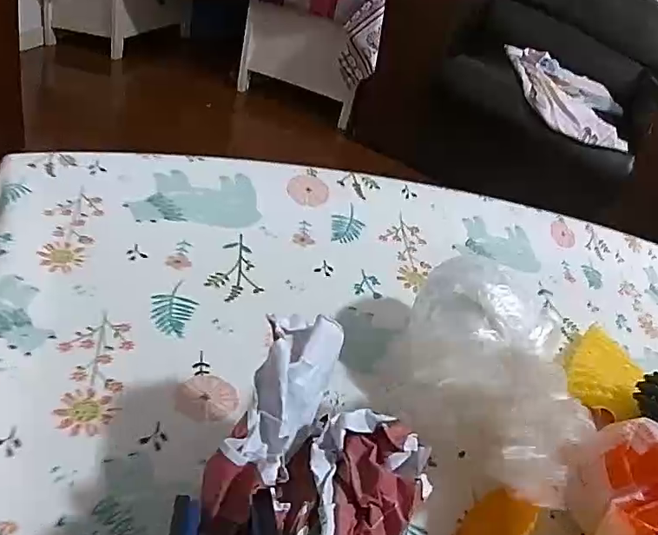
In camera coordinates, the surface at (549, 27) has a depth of 1.51 m.
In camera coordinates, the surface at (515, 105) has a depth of 1.24 m.
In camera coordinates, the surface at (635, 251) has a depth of 0.38 m.
